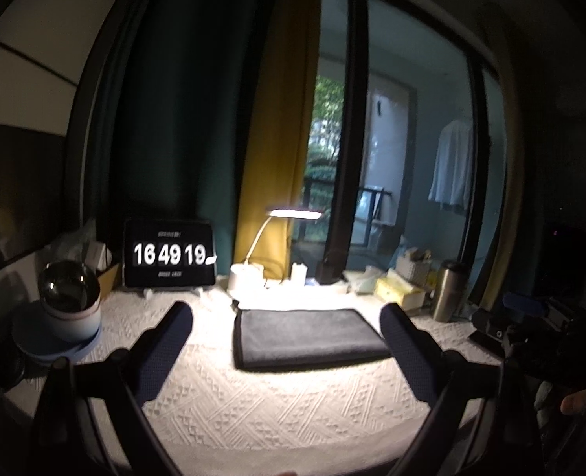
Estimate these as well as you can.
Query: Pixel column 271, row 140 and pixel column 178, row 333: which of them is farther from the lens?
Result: pixel column 271, row 140
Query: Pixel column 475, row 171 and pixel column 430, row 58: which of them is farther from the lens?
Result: pixel column 430, row 58
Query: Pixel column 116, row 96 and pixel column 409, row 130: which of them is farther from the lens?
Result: pixel column 409, row 130
